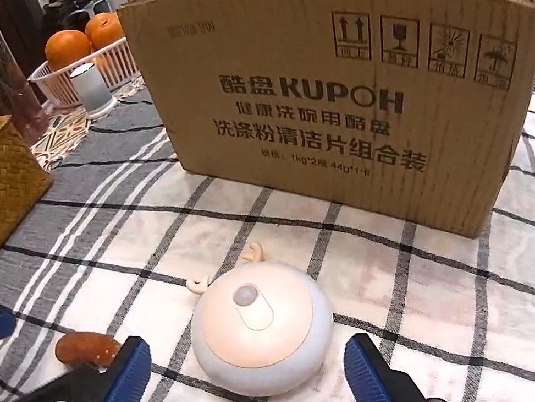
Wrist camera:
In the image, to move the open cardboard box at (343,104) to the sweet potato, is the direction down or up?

Down.

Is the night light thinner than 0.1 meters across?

Yes.

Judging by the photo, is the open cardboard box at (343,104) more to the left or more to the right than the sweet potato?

Right.

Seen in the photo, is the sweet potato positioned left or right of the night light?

Left.

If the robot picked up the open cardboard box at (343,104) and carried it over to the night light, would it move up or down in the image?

Down.

